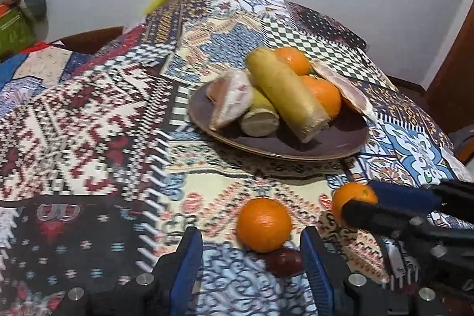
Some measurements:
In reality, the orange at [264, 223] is 0.03 m wide.
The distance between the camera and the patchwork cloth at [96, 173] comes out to 0.16 m.
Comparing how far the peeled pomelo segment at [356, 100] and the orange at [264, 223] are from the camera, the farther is the peeled pomelo segment.
